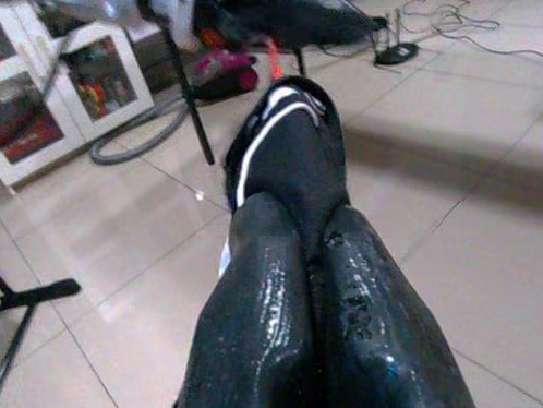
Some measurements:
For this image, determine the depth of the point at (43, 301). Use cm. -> 122.6
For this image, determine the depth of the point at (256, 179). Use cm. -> 9.8
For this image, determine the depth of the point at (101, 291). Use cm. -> 119.9
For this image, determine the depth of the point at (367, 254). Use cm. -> 7.1
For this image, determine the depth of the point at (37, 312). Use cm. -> 120.4
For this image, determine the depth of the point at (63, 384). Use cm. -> 102.0
